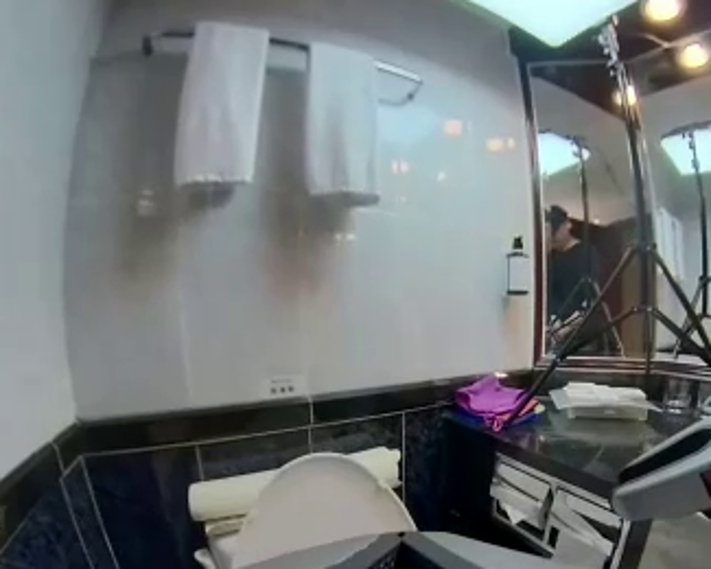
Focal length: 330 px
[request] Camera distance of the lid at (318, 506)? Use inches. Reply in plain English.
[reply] Relative to the camera, the lid at (318, 506) sits at a depth of 17.9 inches.
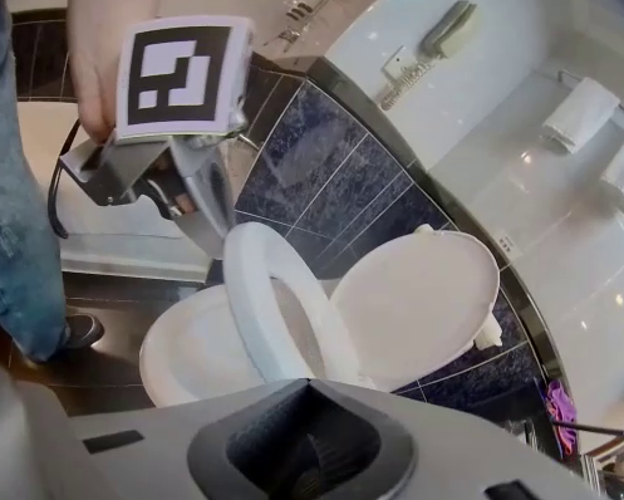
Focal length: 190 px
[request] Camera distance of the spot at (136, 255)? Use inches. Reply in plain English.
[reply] Relative to the camera, the spot at (136, 255) sits at a depth of 22.3 inches.
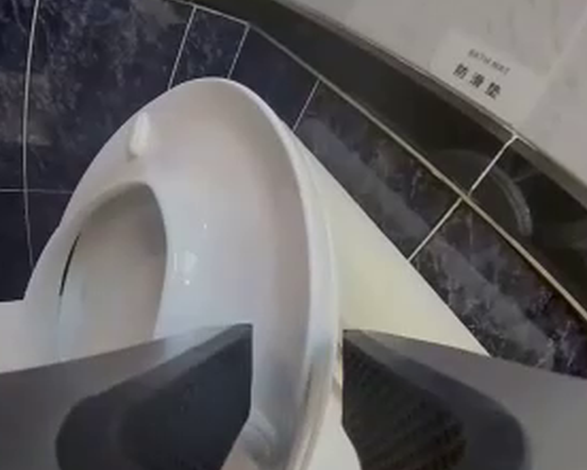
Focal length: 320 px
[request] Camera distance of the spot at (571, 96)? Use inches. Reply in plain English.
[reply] Relative to the camera, the spot at (571, 96) sits at a depth of 7.0 inches.
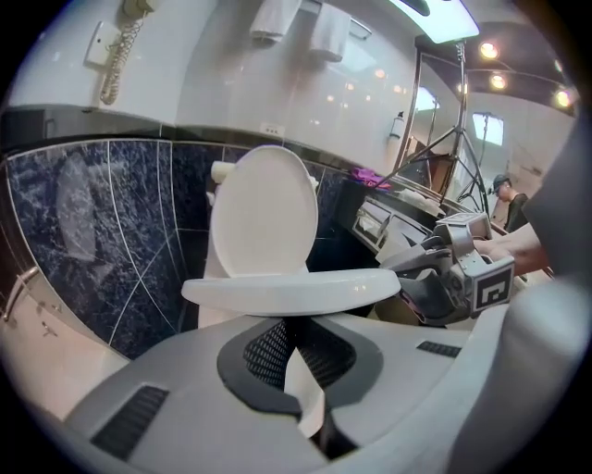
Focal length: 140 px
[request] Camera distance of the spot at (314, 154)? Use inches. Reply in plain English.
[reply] Relative to the camera, the spot at (314, 154) sits at a depth of 23.2 inches.
